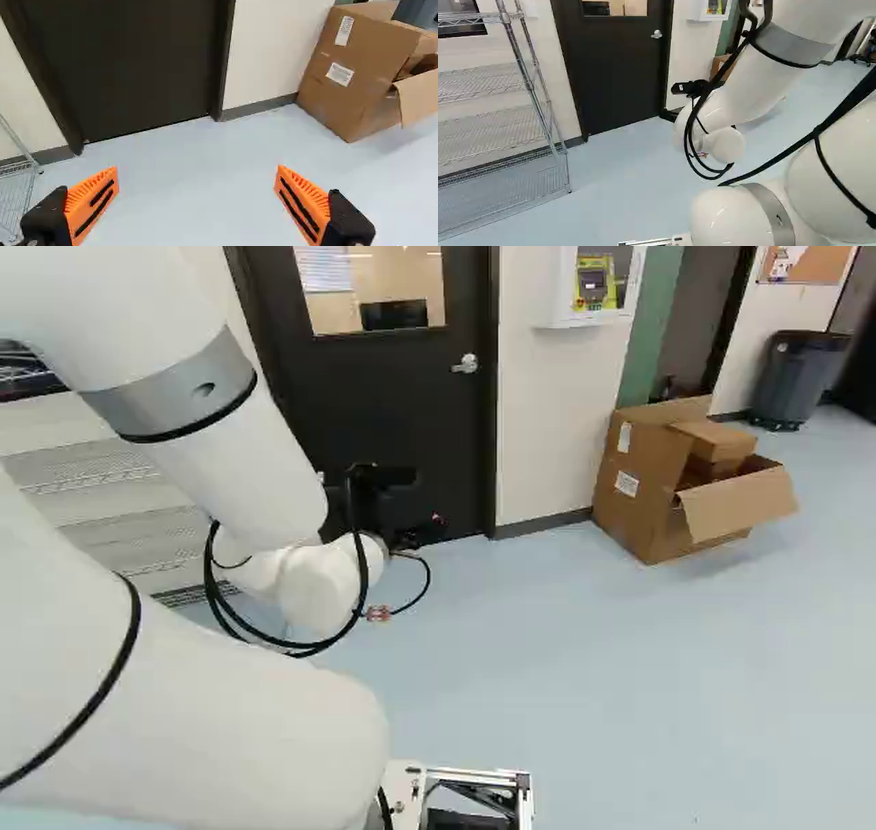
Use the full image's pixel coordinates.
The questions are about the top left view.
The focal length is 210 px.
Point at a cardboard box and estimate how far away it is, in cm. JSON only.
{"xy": [364, 66], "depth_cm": 110.0}
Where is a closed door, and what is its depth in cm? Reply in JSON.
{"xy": [123, 18], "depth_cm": 99.0}
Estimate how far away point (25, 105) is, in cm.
103.2
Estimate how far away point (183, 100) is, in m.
1.383
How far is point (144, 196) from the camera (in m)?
1.034
